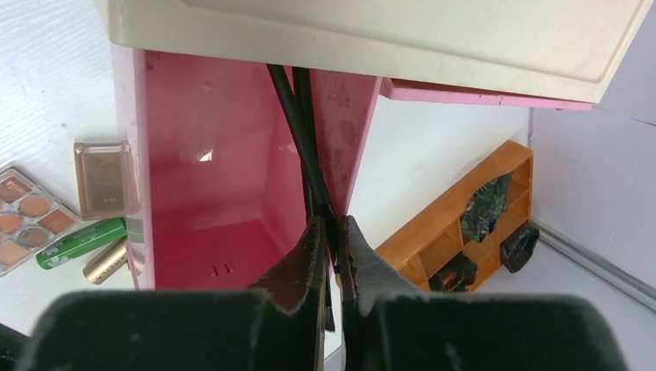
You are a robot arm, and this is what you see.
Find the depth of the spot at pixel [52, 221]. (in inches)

around 12.2 in

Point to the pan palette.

[8, 218]

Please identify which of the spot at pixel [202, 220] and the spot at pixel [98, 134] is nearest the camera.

the spot at pixel [202, 220]

